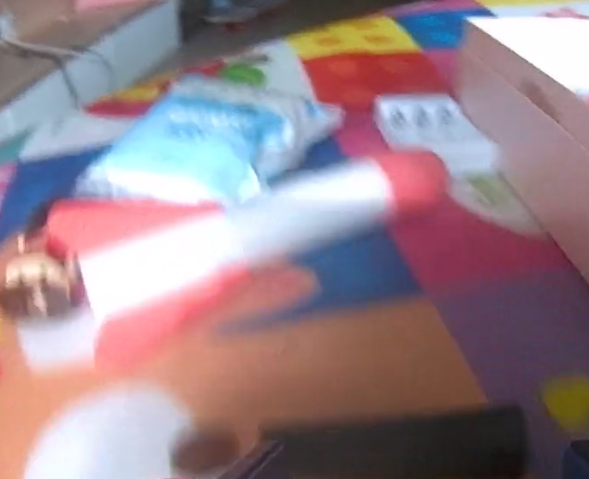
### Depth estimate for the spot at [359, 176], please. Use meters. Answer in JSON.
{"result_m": 0.27}

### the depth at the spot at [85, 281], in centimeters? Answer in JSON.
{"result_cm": 23}

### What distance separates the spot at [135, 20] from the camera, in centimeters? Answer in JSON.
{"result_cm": 202}

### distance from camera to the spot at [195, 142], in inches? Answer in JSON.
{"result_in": 11}

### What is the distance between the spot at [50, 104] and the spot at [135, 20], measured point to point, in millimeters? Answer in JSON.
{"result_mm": 569}

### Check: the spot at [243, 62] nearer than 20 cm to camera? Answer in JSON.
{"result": false}

